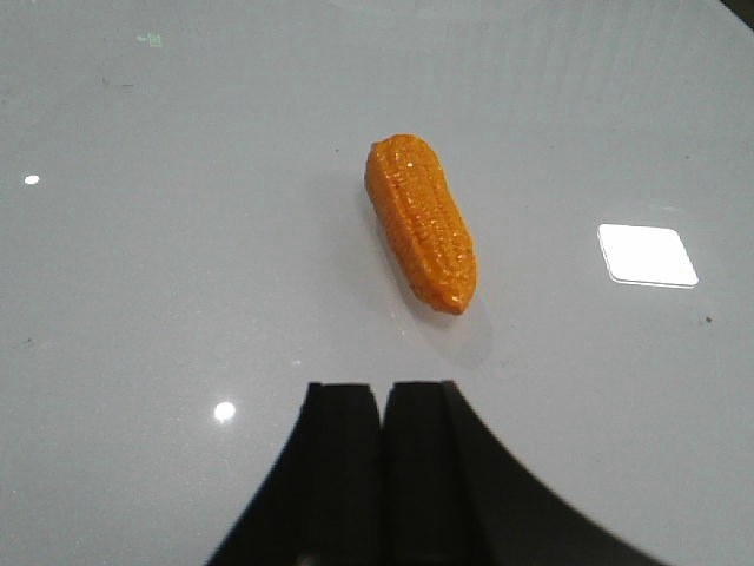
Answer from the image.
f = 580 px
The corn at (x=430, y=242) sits 29 centimetres from the camera.
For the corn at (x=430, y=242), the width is 4 centimetres.
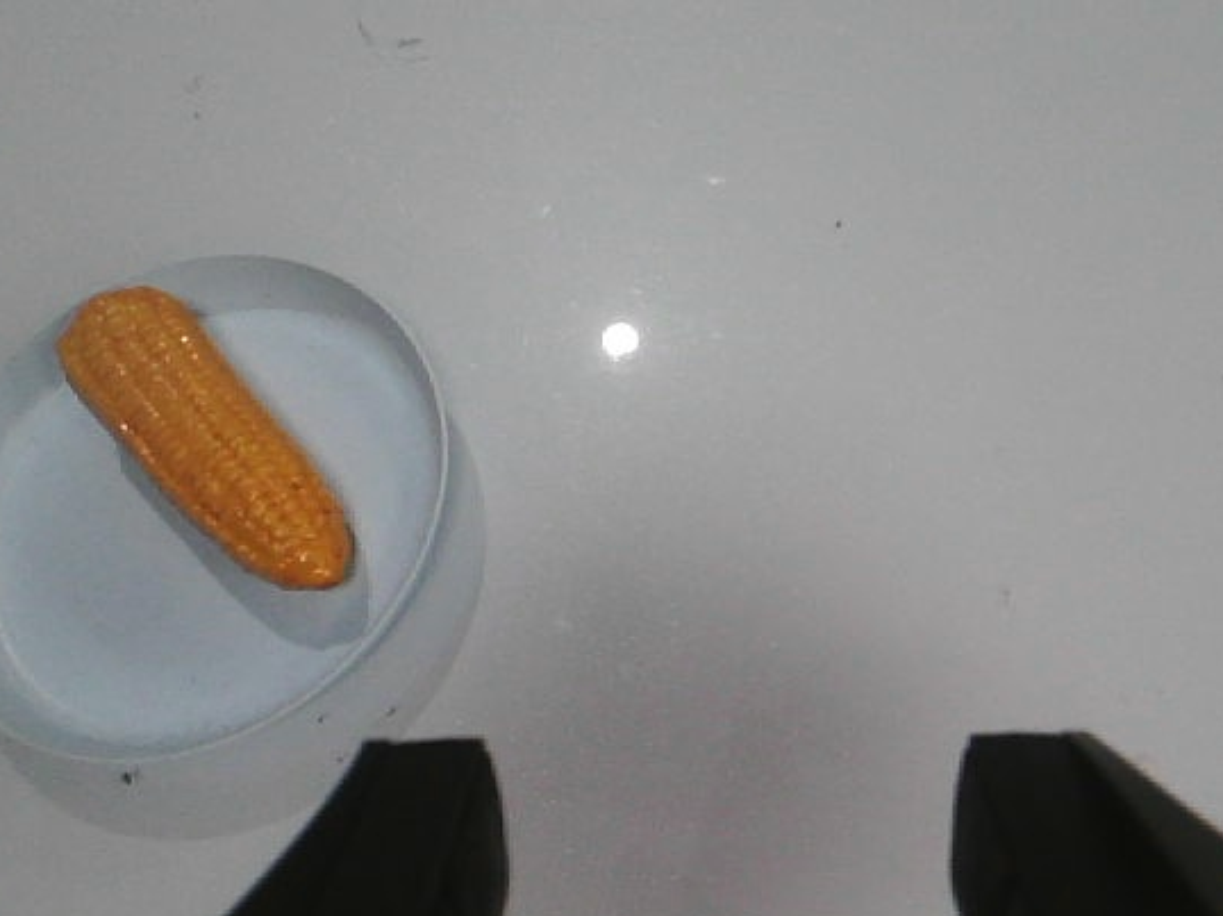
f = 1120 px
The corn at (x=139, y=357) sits 37 centimetres from the camera.
